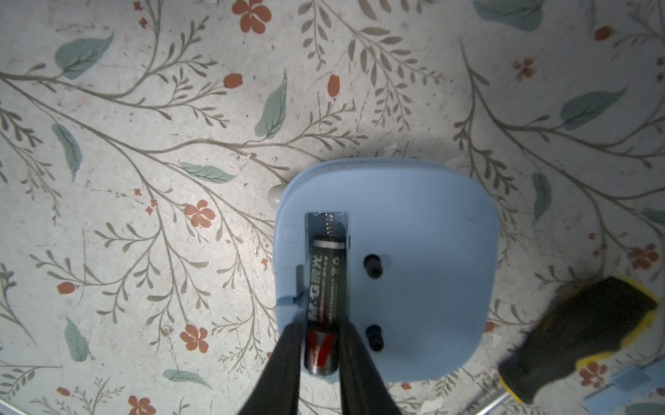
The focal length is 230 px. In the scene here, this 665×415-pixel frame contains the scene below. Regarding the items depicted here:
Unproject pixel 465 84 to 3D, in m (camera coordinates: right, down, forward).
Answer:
(0.071, -0.055, 0.115)

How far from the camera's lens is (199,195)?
12.5 centimetres

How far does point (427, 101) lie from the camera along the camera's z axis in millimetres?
117

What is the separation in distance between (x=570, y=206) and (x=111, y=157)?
0.810ft

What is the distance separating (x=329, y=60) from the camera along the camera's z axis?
11.3 centimetres

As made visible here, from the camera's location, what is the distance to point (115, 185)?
12.3cm

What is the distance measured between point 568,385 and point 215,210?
243 millimetres

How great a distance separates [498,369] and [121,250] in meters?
0.24

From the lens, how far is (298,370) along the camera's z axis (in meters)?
0.08

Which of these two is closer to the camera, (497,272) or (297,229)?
(297,229)

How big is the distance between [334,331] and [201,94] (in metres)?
0.12

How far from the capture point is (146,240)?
129 millimetres

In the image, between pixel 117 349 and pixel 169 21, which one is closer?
pixel 169 21

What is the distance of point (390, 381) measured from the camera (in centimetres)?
10.0

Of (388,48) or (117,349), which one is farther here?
(117,349)

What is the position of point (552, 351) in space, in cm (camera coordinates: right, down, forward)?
(12.6, 7.6, 12.7)

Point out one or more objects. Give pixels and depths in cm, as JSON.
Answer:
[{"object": "alarm", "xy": [424, 233], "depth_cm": 8.9}, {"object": "desk", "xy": [144, 180], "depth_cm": 12.3}, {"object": "battery", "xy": [325, 301], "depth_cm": 9.4}, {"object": "screwdriver", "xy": [579, 323], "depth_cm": 12.2}]

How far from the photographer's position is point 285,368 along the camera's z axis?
70 mm
